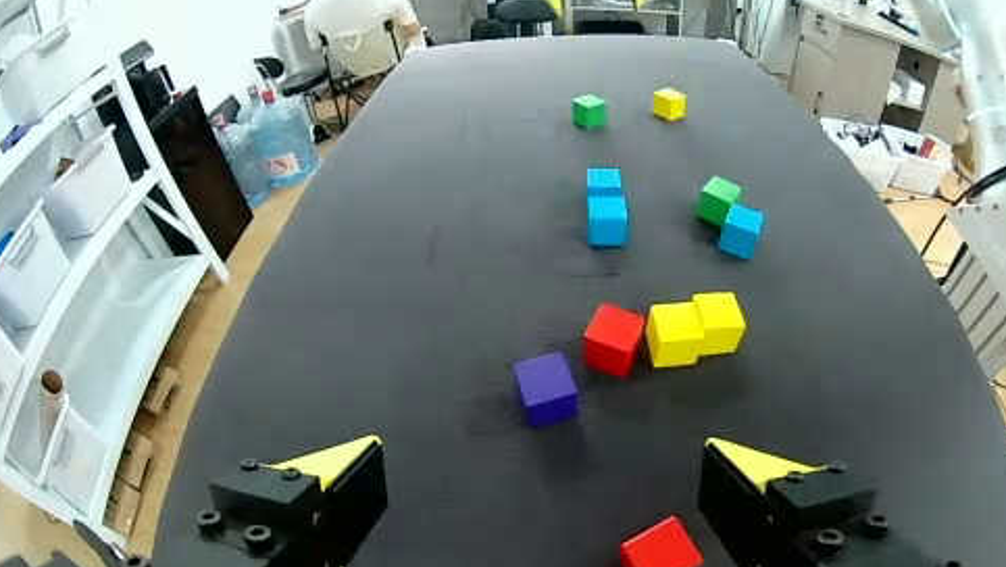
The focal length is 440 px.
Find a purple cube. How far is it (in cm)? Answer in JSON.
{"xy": [546, 384], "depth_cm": 24.6}
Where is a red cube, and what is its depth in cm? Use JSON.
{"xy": [615, 328], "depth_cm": 27.0}
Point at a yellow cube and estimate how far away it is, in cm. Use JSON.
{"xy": [721, 317], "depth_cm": 27.0}
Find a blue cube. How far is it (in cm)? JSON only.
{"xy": [740, 232], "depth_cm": 33.0}
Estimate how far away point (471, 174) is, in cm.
45.2
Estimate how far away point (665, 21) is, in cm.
253.5
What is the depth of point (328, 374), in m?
0.290
